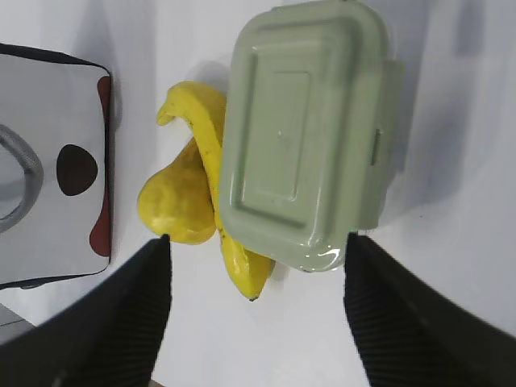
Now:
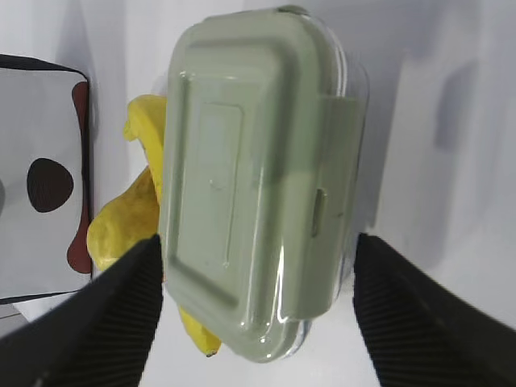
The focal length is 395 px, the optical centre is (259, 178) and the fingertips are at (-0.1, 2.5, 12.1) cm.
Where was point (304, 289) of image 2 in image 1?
[363, 207]
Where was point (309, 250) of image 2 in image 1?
[368, 175]
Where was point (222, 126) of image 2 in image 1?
[291, 89]
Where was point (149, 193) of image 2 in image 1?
[194, 163]
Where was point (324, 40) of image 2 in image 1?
[381, 19]
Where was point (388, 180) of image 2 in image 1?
[414, 133]
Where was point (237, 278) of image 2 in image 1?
[305, 206]
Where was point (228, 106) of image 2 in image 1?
[297, 73]
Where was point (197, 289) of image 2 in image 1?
[263, 223]
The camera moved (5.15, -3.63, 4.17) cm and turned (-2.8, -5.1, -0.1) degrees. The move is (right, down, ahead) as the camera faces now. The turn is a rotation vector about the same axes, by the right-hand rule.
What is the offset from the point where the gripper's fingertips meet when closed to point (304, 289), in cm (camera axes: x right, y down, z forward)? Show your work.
Same point in image 1: (363, 207)
Lens distortion: small
With the camera's turn undone = (363, 207) rotated by (2.8, 5.1, 0.1) degrees = (401, 188)
Parallax in y = 188 - 289 = -101 px
Pixels from centre = 188 - 178 = 10 px
Depth = (focal length * move down - pixels from centre * move ahead) / parallax = (395 * (-3.63) - 10 * 4.17) / (-101) = (-1433.85 - 41.7) / (-101) = -1475.55 / (-101) = 14.6 cm
Right of the camera = (x - centre x) * depth / focal length = (304 - 259) * 14.6 / 395 = 1.7 cm
Down from the camera = (y - centre y) * depth / focal length = (289 - 178) * 14.6 / 395 = 4.1 cm
From the fingertips = (right, down, depth) - fingertips = (1.7, 4.1, 14.6) - (-0.1, 2.5, 12.1) = (1.8, 1.6, 2.5) cm
Between the fingers? no
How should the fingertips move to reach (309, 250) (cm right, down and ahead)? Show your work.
Same point in image 1: (368, 175)
Lens distortion: small
With the camera's turn undone = (368, 175) rotated by (2.8, 5.1, 0.1) degrees = (407, 156)
Parallax in x = 407 - 309 = 98 px
Pixels from centre = 407 - 259 = 148 px
Depth = (focal length * move right - pixels from centre * move ahead) / parallax = (395 * 5.15 - 148 * 4.17) / 98 = (2034.25 - 617.16) / 98 = 1417.09 / 98 = 14.5 cm
Right of the camera = (x - centre x) * depth / focal length = (309 - 259) * 14.5 / 395 = 1.8 cm
Down from the camera = (y - centre y) * depth / focal length = (250 - 178) * 14.5 / 395 = 2.6 cm
From the fingertips = (right, down, depth) - fingertips = (1.8, 2.6, 14.5) - (-0.1, 2.5, 12.1) = (1.9, 0.1, 2.4) cm
Between the fingers? no
